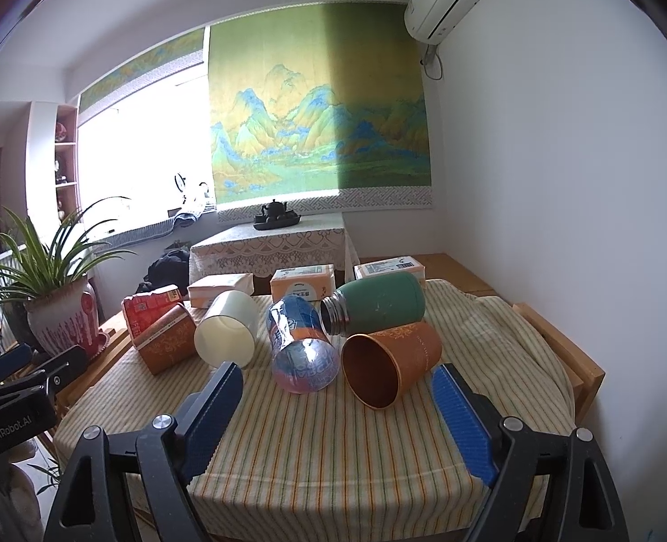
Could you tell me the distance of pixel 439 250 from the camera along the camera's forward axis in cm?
185.3

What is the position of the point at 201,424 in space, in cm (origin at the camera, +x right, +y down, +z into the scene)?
(-4.0, 4.5, 6.7)

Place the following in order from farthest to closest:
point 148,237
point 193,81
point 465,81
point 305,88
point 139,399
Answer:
1. point 193,81
2. point 148,237
3. point 305,88
4. point 465,81
5. point 139,399

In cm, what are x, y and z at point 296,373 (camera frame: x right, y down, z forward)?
(-3.6, 9.7, 25.0)

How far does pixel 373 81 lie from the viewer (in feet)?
4.89

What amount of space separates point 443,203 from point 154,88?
9.889ft

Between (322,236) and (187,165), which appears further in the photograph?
(187,165)

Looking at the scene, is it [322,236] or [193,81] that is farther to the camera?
[193,81]

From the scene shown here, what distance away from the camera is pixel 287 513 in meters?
0.14

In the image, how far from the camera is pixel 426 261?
1697 mm

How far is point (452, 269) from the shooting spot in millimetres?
1513

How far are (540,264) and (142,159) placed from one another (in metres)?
3.24

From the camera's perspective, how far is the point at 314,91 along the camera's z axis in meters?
1.52

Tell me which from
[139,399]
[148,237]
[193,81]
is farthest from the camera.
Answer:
[193,81]

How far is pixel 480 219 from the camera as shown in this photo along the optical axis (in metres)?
1.29

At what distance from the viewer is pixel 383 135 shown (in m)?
1.61

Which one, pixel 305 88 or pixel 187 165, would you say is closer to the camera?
pixel 305 88

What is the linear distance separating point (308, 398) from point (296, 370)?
3.3 centimetres

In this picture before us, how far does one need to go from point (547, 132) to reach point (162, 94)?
312.5 cm

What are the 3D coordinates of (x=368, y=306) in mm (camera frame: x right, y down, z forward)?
(41, 42, 322)

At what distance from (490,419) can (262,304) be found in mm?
461

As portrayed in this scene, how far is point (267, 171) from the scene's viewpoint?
1698 millimetres

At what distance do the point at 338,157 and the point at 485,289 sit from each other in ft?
3.83
